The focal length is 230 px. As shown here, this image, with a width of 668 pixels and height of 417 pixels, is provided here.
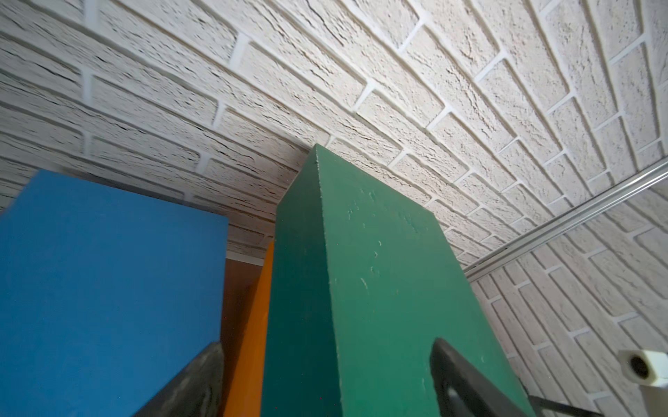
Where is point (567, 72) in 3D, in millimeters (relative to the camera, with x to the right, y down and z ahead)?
(384, -213, 378)

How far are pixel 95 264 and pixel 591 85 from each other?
0.792 meters

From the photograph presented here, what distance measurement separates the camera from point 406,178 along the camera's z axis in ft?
1.655

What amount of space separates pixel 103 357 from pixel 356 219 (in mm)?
306

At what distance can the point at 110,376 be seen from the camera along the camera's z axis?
0.805 ft

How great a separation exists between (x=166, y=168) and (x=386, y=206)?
0.373 m

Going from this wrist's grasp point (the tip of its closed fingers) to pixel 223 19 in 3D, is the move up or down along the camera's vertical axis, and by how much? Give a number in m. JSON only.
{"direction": "up", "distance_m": 0.267}

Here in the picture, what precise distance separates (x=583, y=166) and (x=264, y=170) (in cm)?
72.6

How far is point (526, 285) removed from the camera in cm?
70.9

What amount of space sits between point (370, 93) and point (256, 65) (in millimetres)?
169

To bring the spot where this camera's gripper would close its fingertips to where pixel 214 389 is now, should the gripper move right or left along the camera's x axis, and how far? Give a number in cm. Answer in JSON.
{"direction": "left", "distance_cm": 4.2}

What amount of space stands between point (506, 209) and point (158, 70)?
0.790m

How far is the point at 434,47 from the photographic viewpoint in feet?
1.083

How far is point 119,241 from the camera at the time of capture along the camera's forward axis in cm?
32.1

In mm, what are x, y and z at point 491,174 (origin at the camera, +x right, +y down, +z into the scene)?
(368, -81, 531)

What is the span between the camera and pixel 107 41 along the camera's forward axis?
0.279 metres

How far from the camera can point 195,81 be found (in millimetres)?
321

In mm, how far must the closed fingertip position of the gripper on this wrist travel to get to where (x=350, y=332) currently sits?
87

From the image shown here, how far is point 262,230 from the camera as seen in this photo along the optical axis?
0.548 meters

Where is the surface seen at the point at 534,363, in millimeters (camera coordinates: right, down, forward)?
(567, 389, 644)

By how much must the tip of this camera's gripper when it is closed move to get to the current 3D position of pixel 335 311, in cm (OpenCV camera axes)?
(0.4, 2.0, 8.2)

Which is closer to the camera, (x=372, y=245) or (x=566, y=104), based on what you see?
(x=372, y=245)

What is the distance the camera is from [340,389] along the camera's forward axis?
146 millimetres

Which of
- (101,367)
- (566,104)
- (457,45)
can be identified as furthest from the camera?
(566,104)

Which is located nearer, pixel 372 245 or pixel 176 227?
pixel 372 245

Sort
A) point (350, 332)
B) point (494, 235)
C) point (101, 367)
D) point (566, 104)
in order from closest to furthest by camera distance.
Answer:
point (350, 332)
point (101, 367)
point (566, 104)
point (494, 235)

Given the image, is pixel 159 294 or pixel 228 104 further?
pixel 228 104
